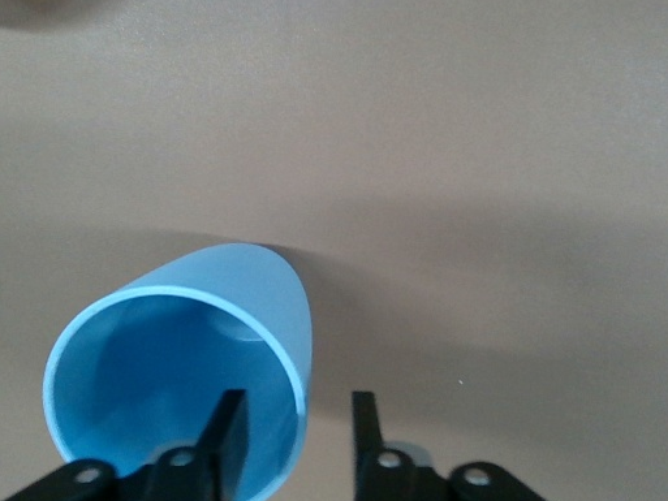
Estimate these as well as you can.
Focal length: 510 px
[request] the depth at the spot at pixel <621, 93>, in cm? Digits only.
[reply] 21.8
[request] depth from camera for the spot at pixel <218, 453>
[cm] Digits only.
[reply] 12.7
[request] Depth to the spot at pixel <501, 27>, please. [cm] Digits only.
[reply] 21.4
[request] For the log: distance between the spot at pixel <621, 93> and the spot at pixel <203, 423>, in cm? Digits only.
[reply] 22.5
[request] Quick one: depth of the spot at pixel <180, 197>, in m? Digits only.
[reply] 0.239
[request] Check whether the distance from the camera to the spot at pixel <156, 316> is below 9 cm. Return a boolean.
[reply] false
